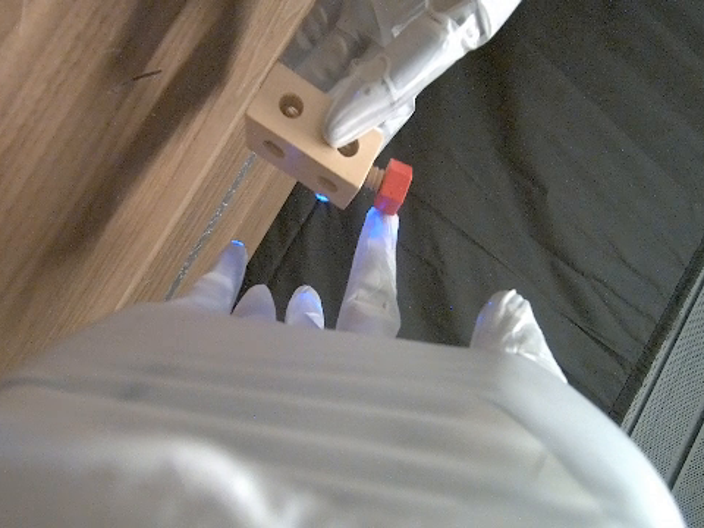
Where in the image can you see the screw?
(393, 182)

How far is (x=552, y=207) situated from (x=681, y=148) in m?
0.32

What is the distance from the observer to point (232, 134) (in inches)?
12.05

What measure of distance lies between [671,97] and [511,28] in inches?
14.80

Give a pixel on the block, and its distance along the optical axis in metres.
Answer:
(316,135), 0.137 metres

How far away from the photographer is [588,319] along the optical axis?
0.71m

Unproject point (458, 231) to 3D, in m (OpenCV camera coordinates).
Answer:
(0.213, -0.061, 0.677)

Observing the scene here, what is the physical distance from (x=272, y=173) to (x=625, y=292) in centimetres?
76.0

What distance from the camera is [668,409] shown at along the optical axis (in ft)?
3.72

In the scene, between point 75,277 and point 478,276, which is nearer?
point 75,277

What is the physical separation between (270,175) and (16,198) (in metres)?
0.34

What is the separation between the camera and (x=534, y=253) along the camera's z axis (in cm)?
70.0

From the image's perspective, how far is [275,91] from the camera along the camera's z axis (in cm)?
13.5

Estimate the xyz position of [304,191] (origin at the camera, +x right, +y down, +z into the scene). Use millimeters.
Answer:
(-94, -129, 629)

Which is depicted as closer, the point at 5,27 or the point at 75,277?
the point at 5,27

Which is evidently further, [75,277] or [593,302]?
[593,302]

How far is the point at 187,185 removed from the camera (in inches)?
10.92

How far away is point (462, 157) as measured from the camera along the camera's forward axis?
0.69m

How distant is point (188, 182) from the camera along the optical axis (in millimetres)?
277
